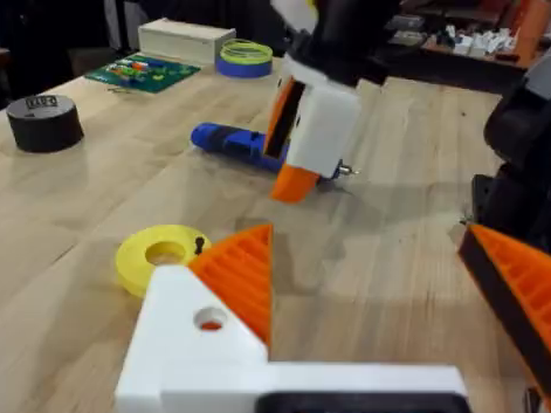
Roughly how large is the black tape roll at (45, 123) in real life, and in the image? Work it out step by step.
Physical size ≈ 8.4 cm
Edges: (12, 131), (77, 114)
Size in the image = √((77 - 12)² + (131 - 114)²) = 67 px
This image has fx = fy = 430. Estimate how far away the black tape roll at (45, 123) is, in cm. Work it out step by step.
Depth = focal length · physical size / size in the image = 430 · 8.4 / 67 = 53.9 cm
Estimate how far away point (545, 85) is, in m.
0.381
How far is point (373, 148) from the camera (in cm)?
63.7
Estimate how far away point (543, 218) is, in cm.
43.6
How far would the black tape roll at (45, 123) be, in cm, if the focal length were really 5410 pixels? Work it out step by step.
Depth = focal length · physical size / size in the image = 5410 · 8.4 / 67 = 678.3 cm
